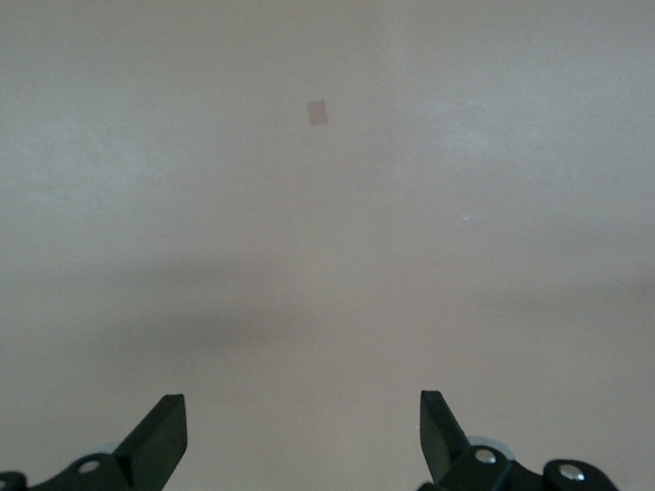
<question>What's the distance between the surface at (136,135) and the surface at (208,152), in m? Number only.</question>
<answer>0.098</answer>
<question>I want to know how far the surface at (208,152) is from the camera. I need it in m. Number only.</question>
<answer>0.528</answer>
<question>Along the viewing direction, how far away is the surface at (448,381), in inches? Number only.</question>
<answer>22.8</answer>
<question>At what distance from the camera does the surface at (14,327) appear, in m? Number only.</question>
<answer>0.569</answer>
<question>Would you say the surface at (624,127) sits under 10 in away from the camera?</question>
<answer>no</answer>
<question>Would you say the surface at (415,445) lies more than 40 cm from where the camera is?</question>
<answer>yes</answer>
